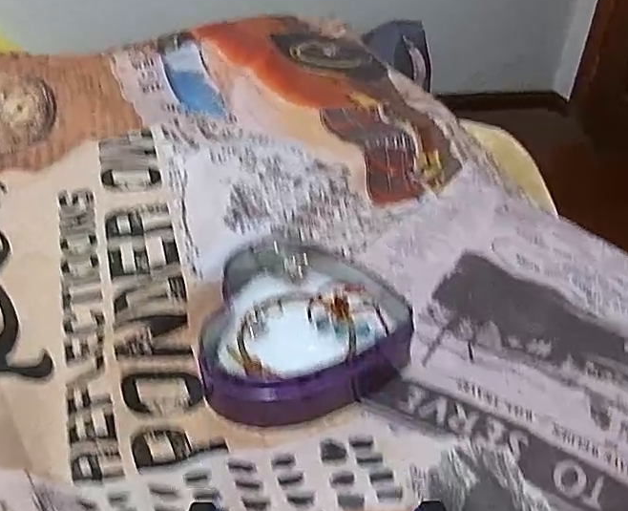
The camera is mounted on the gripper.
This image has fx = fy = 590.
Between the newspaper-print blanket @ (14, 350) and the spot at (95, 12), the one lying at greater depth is the spot at (95, 12).
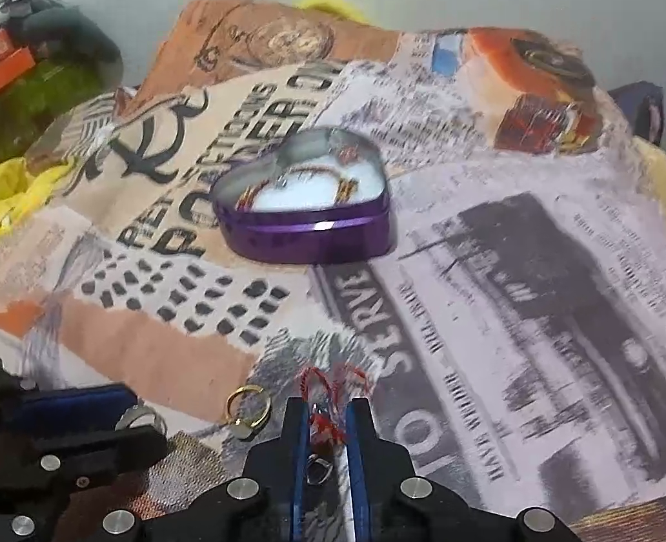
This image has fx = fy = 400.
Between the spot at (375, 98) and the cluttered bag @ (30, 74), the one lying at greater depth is the cluttered bag @ (30, 74).
